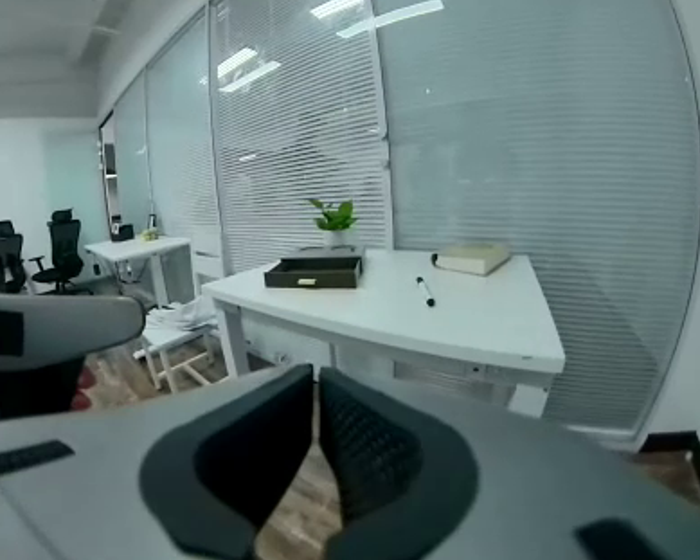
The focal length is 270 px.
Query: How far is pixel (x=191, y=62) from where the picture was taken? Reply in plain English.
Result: The distance between the lens and pixel (x=191, y=62) is 1278 mm.
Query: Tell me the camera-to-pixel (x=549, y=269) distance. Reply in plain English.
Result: The camera is separated from pixel (x=549, y=269) by 815 mm.
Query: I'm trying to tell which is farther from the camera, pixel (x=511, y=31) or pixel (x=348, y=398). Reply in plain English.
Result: Of pixel (x=511, y=31) and pixel (x=348, y=398), the camera is farther from pixel (x=511, y=31).
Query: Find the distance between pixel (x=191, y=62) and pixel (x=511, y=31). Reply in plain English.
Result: The direct distance between pixel (x=191, y=62) and pixel (x=511, y=31) works out to 1872 mm.
